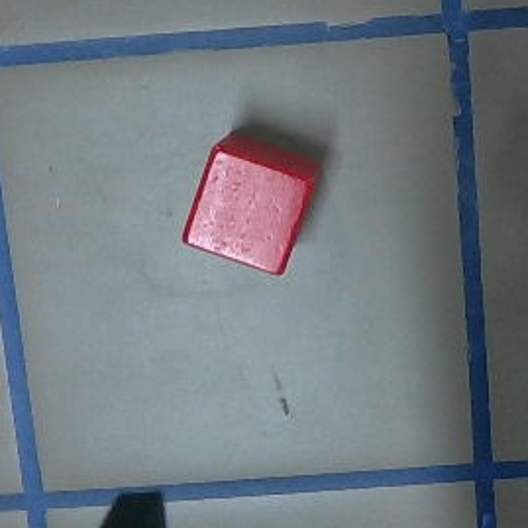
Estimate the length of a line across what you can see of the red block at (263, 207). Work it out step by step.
True size ≈ 4.8 cm
Edge pixels: (201, 185), (303, 221)
Apparent size = √((303 − 201)² + (221 − 185)²) = 108 px
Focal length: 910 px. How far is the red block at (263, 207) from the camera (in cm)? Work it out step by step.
Distance from the camera = focal length × true size ÷ apparent size = 910 × 4.8 ÷ 108 = 40.4 cm
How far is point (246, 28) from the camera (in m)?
0.444
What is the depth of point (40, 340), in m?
0.470
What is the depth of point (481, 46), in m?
0.445
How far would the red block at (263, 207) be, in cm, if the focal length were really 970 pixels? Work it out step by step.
Distance from the camera = focal length × true size ÷ apparent size = 970 × 4.8 ÷ 108 = 43.1 cm
